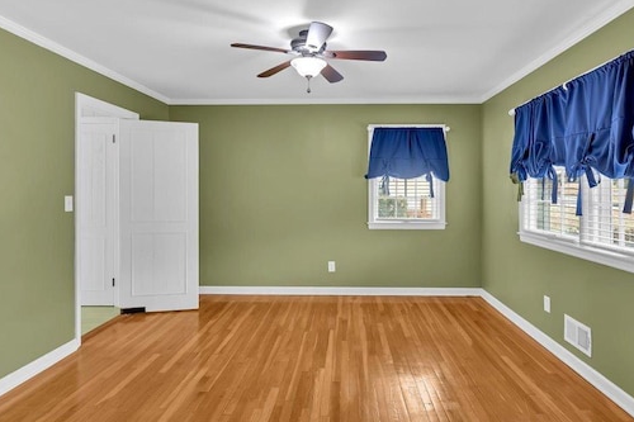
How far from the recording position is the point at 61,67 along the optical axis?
10.8 ft

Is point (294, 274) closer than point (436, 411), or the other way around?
point (436, 411)

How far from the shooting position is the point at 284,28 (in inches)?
108

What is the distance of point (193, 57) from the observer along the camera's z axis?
135 inches

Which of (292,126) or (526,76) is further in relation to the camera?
(292,126)

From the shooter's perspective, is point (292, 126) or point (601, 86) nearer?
point (601, 86)

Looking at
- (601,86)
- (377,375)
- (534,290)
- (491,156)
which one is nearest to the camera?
(601,86)

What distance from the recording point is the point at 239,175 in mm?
5006

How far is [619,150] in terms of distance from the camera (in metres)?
2.15

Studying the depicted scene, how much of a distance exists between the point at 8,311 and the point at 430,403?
2963 mm

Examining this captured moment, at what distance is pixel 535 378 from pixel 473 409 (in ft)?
2.38

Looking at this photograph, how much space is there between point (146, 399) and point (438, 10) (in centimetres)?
325

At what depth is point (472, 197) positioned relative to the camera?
4792mm

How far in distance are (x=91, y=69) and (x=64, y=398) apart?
9.11 ft

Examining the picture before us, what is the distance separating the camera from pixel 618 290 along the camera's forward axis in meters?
2.41

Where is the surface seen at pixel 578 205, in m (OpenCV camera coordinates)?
(1.96, -0.04, 2.74)

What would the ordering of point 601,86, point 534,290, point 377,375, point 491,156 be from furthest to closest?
point 491,156 → point 534,290 → point 377,375 → point 601,86

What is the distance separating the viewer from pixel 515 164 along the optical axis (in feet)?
11.9

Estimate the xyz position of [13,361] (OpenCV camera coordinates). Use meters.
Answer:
(-2.15, 1.07, 2.89)

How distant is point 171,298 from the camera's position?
14.7ft

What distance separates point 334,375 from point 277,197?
2.61 meters

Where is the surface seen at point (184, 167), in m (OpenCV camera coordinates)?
(-1.51, -0.50, 4.47)

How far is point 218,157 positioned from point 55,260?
2.24 m
